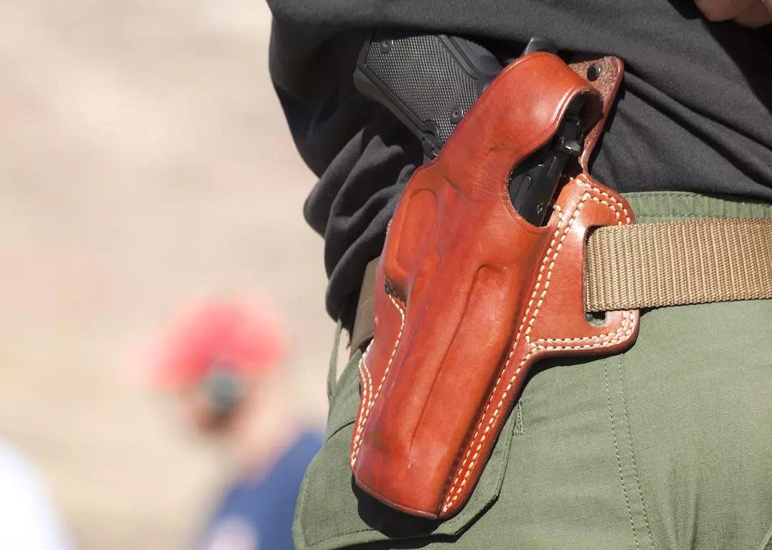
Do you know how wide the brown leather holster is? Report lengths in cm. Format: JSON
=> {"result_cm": 12}
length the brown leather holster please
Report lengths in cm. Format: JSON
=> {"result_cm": 23}
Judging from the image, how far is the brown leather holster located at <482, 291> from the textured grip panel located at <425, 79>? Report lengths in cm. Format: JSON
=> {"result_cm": 12}
